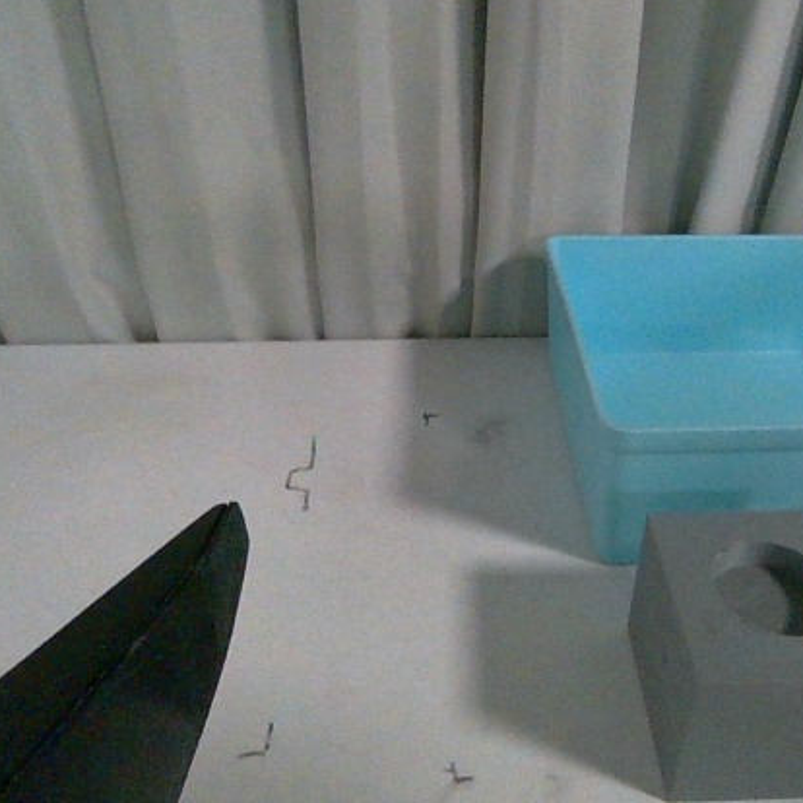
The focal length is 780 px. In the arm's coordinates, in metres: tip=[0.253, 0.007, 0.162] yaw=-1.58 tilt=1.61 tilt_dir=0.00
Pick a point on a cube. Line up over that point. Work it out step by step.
Cube: pixel (774, 685)
Going straight down, the gripper lands: below the picture
Error right in the picture ≈ 0.105 m
Error up in the picture ≈ 0.109 m
Picture right, in the arm's axes = (cos(yaw), sin(yaw)) = (cos(-1.58), sin(-1.58)) = (-0.009, -1.000)
Picture up, in the arm's axes = (-sin(yaw), cos(yaw)) = (1.000, -0.009)
Move = error right × picture right + error up × picture up = 0.105 × (-0.009, -1.000) + 0.109 × (1.000, -0.009) = (0.108, -0.106) m
Goal = tip + move = (0.253, 0.007) + (0.108, -0.106) = (0.361, -0.099) m
Length of the move = √(0.108² + (-0.106)²) = 0.151 m
Lined up to begin with (within 0.02 m)? 0.151 ≥ 0.02, so no
